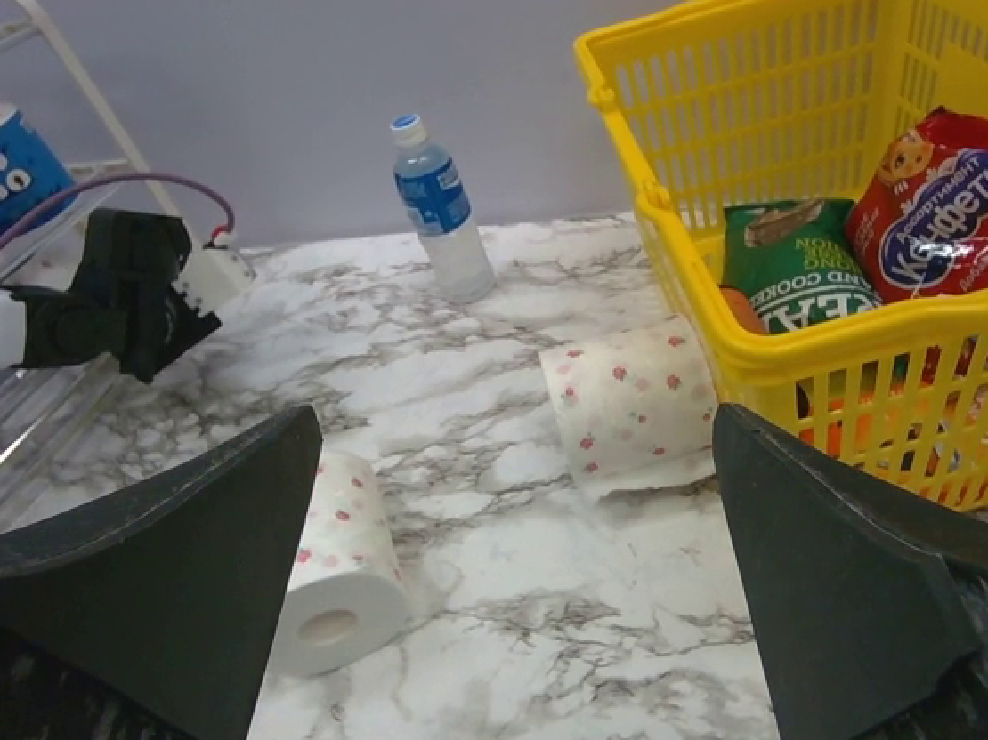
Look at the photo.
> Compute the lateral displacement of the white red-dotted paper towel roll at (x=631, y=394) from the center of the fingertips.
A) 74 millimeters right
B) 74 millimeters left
A
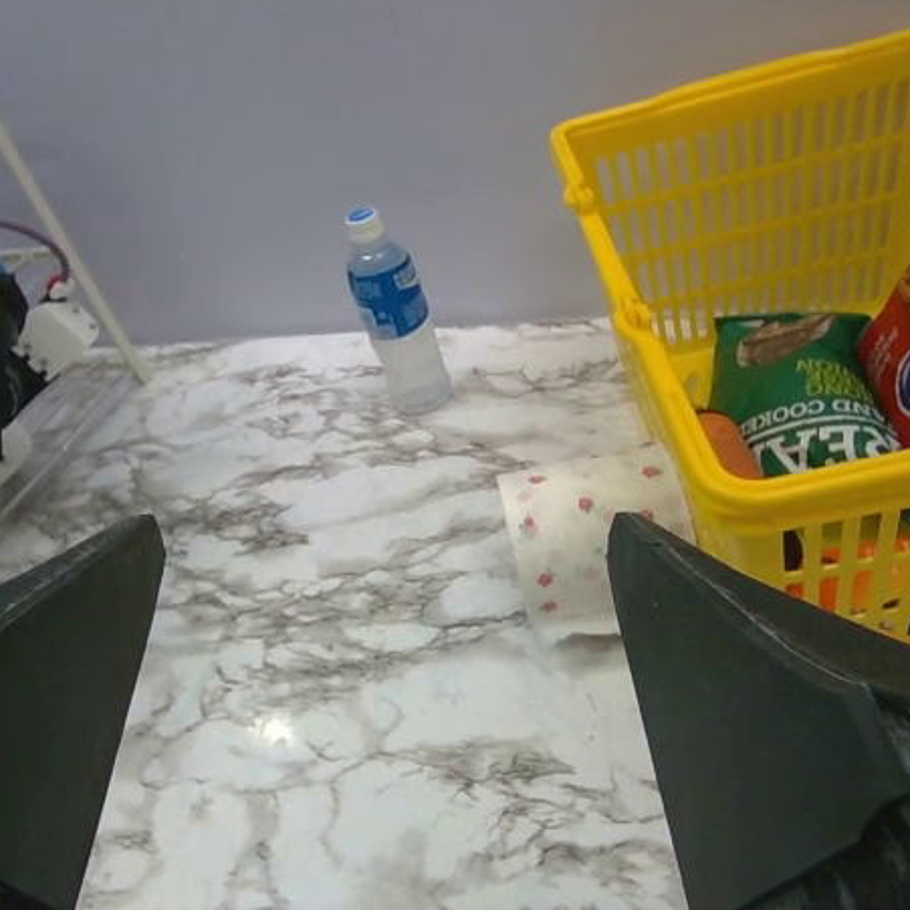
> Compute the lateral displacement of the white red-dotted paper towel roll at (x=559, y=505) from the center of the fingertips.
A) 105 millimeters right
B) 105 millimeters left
A
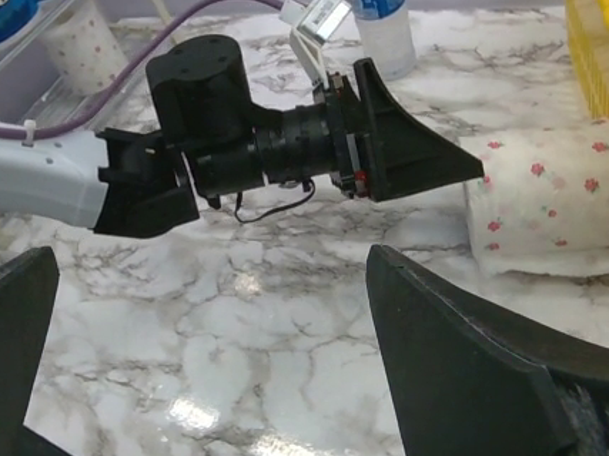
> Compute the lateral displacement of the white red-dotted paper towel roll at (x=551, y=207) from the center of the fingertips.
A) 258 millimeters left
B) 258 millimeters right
B
